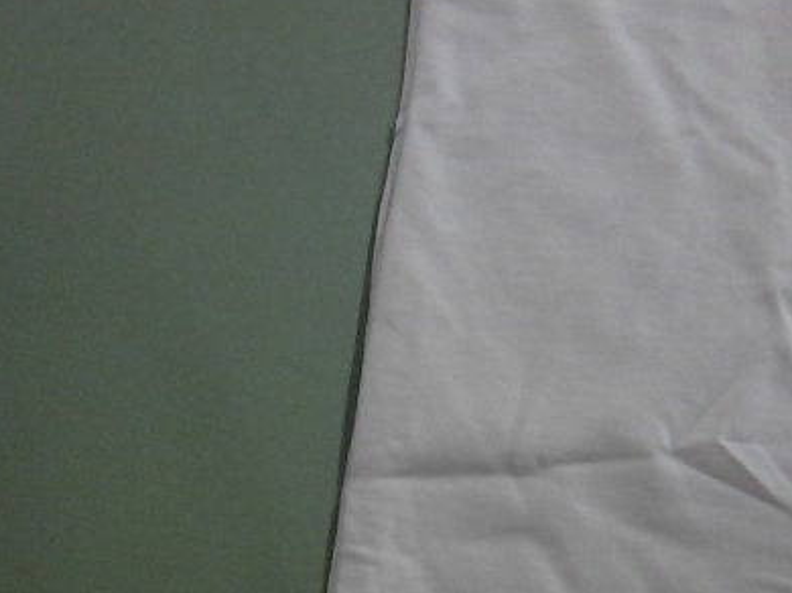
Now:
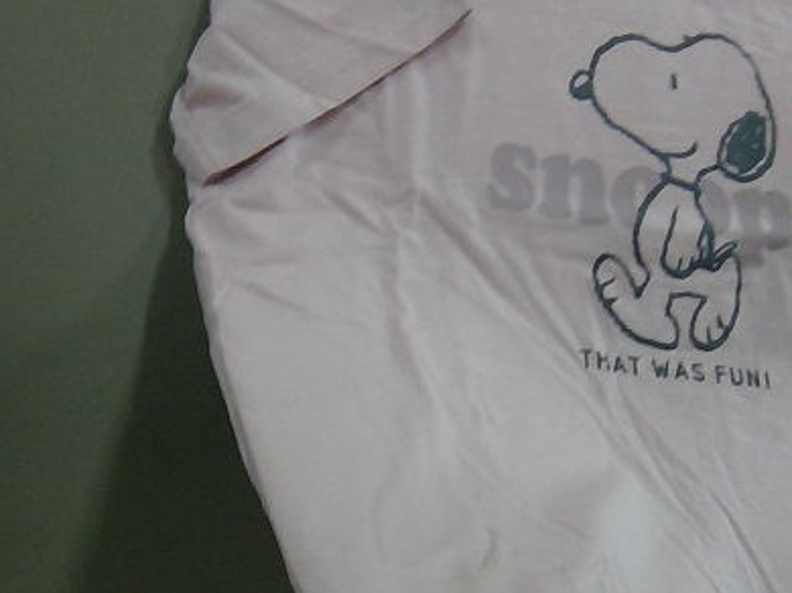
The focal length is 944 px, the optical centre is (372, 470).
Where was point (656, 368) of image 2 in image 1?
out of view
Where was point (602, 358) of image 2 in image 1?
out of view
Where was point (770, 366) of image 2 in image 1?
out of view
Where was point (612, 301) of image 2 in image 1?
out of view
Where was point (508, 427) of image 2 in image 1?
out of view
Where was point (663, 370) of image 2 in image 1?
out of view
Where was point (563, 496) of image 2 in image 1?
out of view
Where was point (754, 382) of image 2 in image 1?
out of view
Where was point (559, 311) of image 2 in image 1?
out of view
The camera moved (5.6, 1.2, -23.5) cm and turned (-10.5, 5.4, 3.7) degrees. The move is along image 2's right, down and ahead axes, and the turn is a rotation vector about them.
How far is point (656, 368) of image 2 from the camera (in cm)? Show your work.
Same point in image 1: out of view, so can't triangulate
Estimated depth ≈ 46.9 cm
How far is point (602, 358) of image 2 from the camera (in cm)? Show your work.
Same point in image 1: out of view, so can't triangulate
Estimated depth ≈ 46.2 cm
